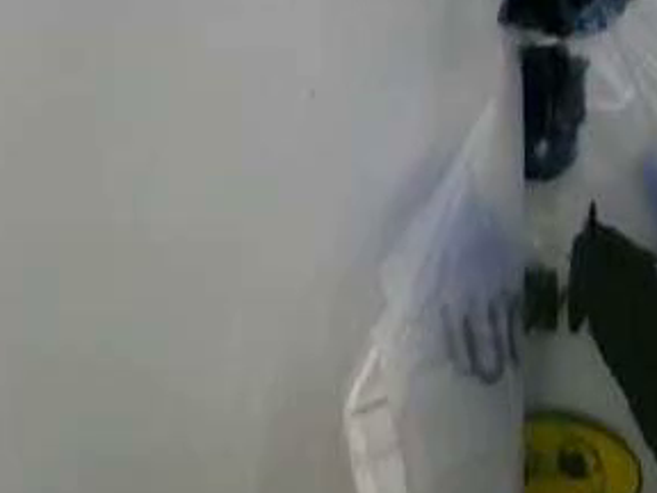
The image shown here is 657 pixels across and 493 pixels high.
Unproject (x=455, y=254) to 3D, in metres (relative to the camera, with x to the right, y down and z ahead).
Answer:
(0.070, 0.003, 0.441)

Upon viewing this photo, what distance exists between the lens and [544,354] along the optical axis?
49.7cm

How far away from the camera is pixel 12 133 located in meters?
0.400

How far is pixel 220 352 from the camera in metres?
0.446

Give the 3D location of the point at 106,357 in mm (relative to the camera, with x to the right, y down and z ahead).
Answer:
(-132, 49, 424)

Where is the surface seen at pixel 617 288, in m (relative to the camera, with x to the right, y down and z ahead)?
(0.041, 0.005, 0.117)

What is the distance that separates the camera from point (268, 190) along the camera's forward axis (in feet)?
1.483

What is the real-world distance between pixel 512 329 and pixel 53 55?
0.296 meters

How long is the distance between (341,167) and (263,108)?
5.6 centimetres

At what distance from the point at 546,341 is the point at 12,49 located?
35.3cm

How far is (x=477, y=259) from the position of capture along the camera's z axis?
446 mm

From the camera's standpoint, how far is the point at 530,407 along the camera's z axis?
0.499 metres

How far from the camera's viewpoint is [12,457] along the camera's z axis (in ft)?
1.339

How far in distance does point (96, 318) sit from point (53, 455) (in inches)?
2.58

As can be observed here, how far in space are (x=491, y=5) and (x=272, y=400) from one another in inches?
9.01

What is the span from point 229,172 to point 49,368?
0.138 metres

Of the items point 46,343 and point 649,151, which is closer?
point 46,343

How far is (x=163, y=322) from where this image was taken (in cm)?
43.4

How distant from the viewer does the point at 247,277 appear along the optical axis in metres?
0.450
